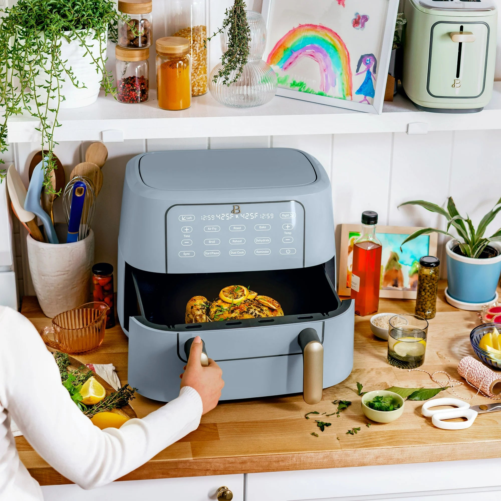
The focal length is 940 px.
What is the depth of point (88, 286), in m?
1.759
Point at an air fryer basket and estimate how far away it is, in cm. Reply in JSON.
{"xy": [273, 284], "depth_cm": 165.0}
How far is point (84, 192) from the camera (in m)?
1.668
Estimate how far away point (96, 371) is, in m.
1.584
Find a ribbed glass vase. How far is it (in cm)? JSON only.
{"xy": [252, 71], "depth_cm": 158.0}
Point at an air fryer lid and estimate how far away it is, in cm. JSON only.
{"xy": [226, 168], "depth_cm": 163.0}
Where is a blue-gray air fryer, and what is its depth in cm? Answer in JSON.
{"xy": [225, 250], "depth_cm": 154.8}
